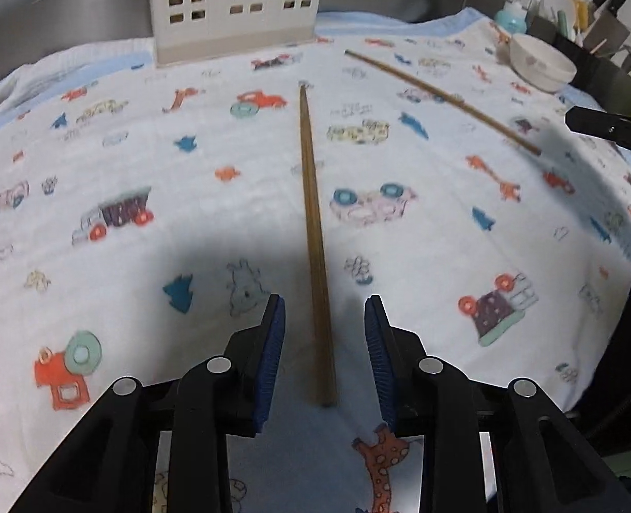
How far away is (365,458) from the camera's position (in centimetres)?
10.6

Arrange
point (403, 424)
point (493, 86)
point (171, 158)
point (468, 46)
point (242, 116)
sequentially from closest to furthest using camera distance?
point (403, 424) → point (171, 158) → point (242, 116) → point (493, 86) → point (468, 46)

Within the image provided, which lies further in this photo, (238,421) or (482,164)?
(482,164)

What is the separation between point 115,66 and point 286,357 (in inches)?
13.59

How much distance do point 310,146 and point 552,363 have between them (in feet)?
0.65

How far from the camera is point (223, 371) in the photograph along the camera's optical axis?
0.08 m

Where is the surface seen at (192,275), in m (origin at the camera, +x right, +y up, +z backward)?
(-0.058, -0.010, -0.142)

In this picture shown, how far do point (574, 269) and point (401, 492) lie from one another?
0.18 metres

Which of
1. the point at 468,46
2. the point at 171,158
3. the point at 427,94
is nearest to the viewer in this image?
the point at 171,158

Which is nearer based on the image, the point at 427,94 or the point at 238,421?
the point at 238,421

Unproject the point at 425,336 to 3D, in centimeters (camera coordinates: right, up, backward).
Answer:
(5.0, -3.8, -13.8)

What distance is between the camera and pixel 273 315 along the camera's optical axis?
0.11 m

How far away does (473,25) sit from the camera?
0.40 metres

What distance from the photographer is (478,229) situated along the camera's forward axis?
17.8cm

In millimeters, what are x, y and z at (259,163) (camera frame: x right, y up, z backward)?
(-35, 57, -188)

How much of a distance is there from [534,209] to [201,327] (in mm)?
230

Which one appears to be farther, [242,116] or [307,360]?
[242,116]

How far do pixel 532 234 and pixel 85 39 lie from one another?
1.596ft

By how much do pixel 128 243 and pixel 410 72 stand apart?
0.32 m

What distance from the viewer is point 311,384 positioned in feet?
0.40

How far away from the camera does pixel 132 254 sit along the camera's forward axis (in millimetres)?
143

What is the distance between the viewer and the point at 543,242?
0.18m

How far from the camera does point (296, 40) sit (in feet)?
1.01
